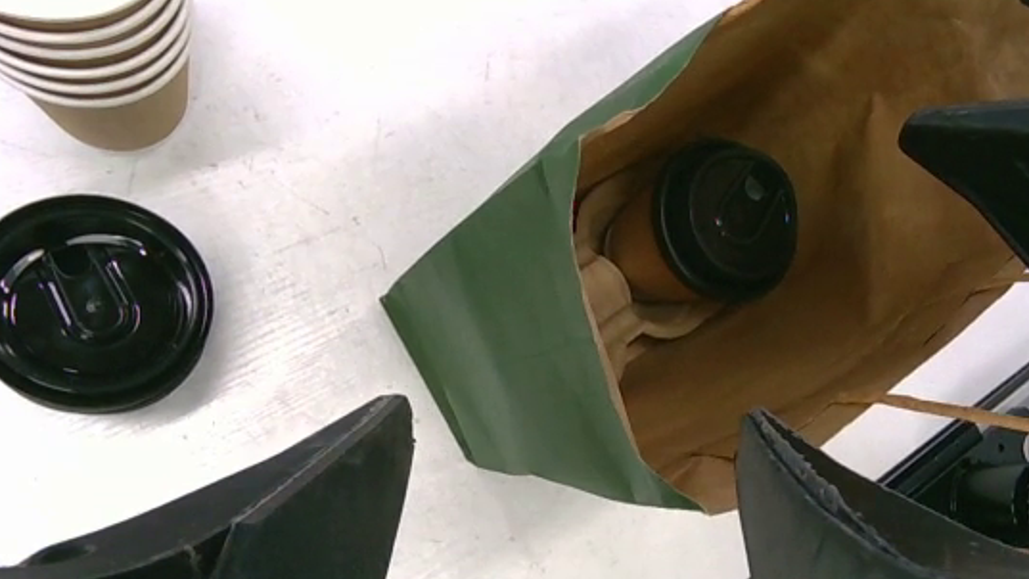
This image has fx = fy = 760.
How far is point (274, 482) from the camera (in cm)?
9.8
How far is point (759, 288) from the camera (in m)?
0.401
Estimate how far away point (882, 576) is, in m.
0.072
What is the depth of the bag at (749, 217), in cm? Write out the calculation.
Actual size ≈ 12.2 cm
Endpoints: (639, 73), (882, 392)
Apparent size = √((882 - 639)² + (392 - 73)²) = 401 px
Distance from the camera = focal length · actual size / apparent size = 760 · 12.2 / 401 = 23.1 cm
